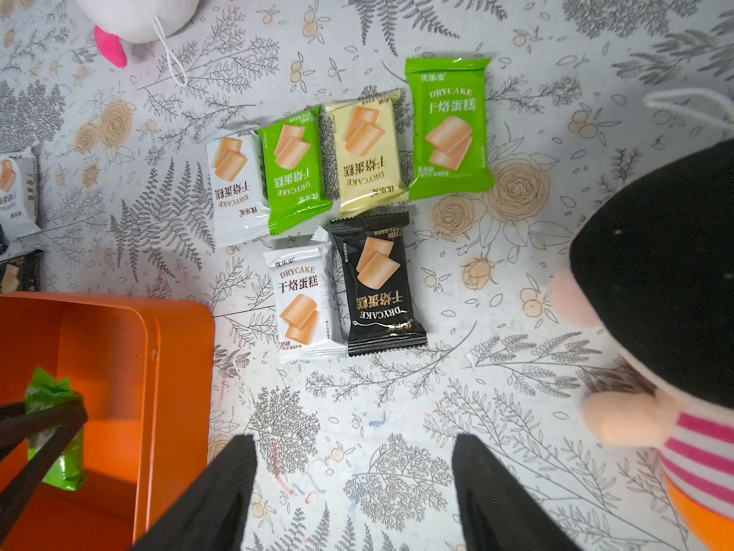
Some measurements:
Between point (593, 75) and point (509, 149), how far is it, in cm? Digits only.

6.1

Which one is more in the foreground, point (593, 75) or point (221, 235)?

point (593, 75)

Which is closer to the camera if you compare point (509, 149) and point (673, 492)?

point (673, 492)

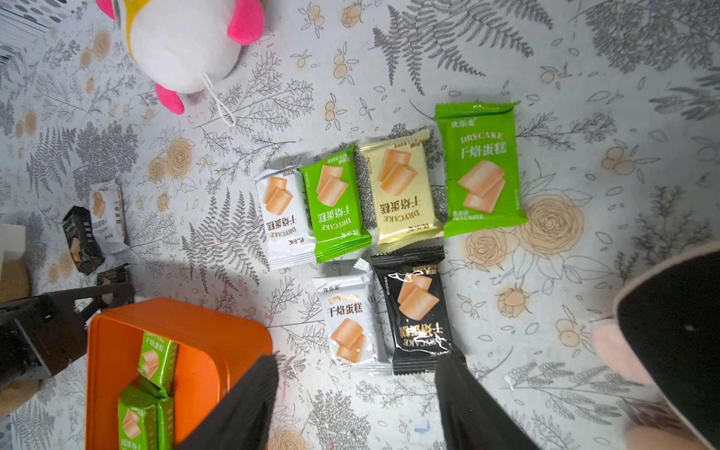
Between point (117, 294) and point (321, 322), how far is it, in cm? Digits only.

27.4

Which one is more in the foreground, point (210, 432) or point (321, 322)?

point (210, 432)

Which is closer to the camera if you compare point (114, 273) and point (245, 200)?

point (245, 200)

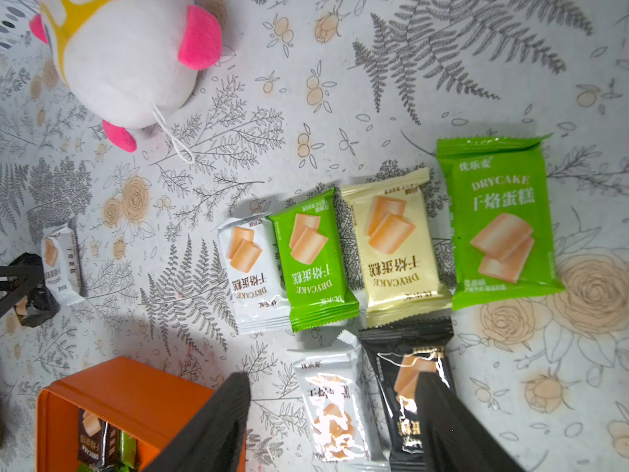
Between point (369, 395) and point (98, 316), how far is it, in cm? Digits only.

31.2

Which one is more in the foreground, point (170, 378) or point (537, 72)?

point (537, 72)

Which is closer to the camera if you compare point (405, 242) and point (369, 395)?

point (405, 242)

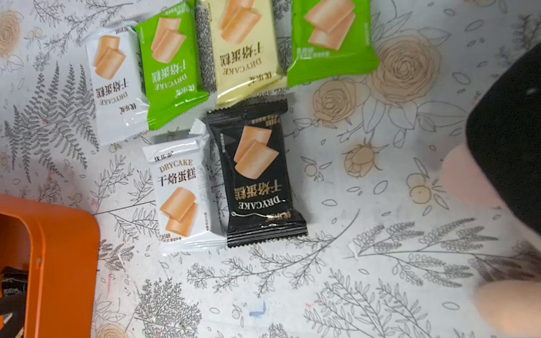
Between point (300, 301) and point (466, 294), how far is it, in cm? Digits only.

9.1

